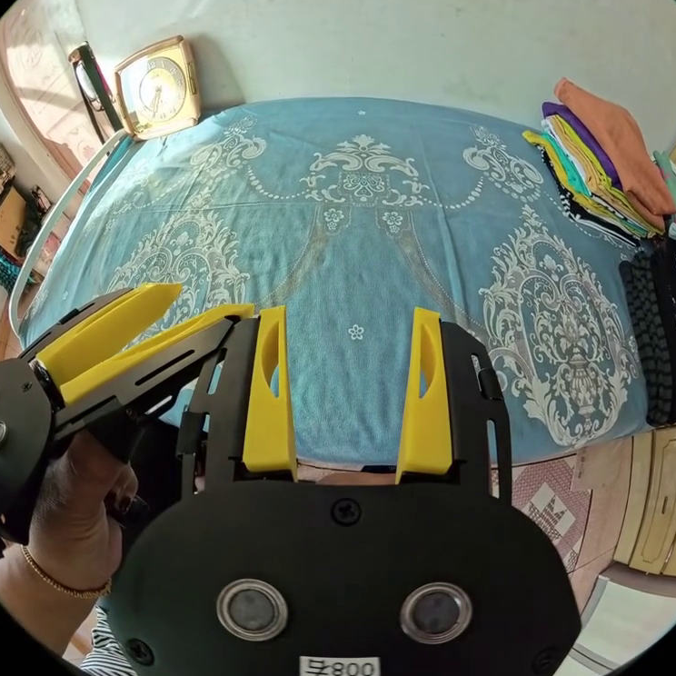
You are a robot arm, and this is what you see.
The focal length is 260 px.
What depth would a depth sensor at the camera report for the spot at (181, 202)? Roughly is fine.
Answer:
24 inches
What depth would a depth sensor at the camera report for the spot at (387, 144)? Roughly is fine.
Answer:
24 inches
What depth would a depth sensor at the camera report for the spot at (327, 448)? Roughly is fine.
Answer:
15 inches
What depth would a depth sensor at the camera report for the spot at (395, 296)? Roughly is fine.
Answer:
18 inches
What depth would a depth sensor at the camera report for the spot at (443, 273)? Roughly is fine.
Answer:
19 inches
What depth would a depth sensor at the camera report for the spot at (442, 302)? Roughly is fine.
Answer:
18 inches
